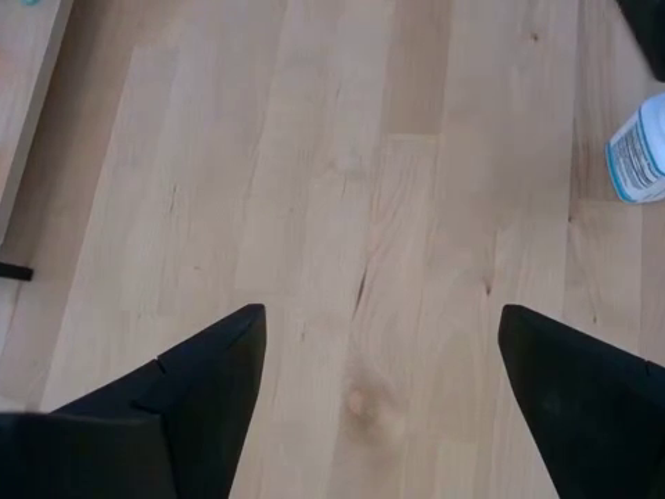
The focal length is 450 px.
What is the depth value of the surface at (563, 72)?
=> 33.1 cm.
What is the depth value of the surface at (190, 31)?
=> 40.5 cm.
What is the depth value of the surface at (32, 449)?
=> 3.9 cm.
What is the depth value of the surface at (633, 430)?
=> 6.2 cm.
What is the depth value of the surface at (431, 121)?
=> 34.2 cm.
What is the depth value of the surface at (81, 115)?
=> 40.6 cm.
